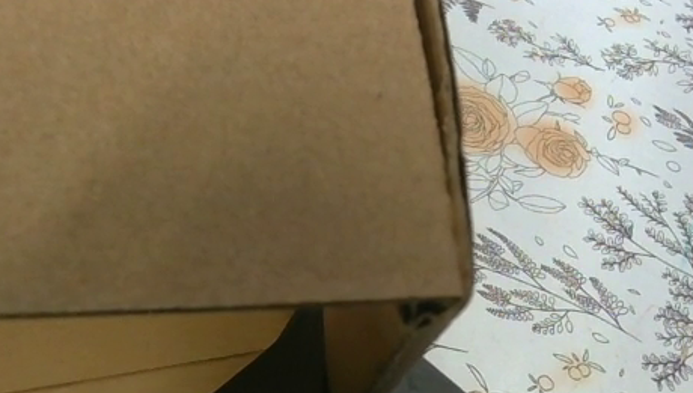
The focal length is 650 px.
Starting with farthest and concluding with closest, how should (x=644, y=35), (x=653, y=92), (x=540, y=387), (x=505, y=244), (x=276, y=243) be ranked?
(x=644, y=35), (x=653, y=92), (x=505, y=244), (x=540, y=387), (x=276, y=243)

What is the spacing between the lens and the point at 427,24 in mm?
63

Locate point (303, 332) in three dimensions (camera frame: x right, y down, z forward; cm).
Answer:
(-0.8, 2.4, 11.4)

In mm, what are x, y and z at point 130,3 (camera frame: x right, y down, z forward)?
(-21, -19, 64)

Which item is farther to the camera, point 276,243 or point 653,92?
point 653,92

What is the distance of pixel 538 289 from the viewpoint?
0.253 m

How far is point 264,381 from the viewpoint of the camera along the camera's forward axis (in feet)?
0.296

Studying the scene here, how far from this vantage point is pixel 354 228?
2.20 inches

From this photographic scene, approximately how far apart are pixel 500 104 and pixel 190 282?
264 millimetres

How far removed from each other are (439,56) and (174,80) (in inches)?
0.98

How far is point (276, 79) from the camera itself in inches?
2.42

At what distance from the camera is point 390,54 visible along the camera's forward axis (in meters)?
0.062

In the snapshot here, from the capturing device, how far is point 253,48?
0.062 metres

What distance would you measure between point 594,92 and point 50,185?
0.297 metres

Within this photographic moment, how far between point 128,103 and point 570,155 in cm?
26.0

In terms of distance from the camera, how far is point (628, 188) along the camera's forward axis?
0.937ft

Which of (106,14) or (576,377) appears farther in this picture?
(576,377)

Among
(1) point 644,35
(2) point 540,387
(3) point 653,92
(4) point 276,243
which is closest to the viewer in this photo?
(4) point 276,243

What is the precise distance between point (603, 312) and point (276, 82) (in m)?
0.225

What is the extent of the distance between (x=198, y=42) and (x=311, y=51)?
0.035 feet

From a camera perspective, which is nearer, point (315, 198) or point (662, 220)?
point (315, 198)

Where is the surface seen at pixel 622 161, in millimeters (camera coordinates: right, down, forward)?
(124, -15, 293)

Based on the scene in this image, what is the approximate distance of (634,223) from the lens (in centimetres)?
27.6
